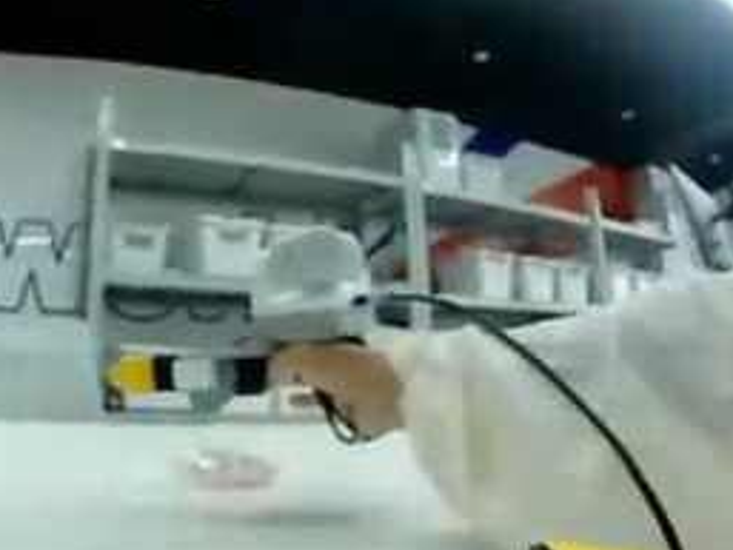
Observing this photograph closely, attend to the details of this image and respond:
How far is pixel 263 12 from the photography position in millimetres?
3401

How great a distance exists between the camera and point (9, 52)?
119.94 inches

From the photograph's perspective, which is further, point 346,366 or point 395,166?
point 395,166

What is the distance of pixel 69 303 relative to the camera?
303.4cm

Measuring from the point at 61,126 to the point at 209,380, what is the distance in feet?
11.108

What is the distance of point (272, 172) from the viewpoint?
10.792 ft

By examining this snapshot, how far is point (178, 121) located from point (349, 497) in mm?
3570

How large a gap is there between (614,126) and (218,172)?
3709 mm

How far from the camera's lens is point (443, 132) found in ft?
13.443

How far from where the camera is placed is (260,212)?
3748 mm

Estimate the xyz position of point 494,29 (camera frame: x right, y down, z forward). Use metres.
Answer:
(0.951, -1.608, 3.812)

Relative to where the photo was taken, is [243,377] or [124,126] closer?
[243,377]

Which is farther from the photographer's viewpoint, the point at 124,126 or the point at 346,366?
the point at 124,126

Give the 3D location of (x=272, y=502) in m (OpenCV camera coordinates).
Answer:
(-0.068, 0.180, 0.453)

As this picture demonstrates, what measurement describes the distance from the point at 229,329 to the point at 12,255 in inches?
51.81

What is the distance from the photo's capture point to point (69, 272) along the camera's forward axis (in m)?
3.074

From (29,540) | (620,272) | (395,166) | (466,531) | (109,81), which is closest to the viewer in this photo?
(29,540)

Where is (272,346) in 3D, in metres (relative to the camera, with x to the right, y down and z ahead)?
(-0.063, 0.048, 0.406)

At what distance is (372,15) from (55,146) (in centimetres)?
210.5

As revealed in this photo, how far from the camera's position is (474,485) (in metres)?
0.325

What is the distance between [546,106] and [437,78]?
107.0cm

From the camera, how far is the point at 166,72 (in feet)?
11.973

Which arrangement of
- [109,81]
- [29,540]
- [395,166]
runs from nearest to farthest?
[29,540]
[109,81]
[395,166]
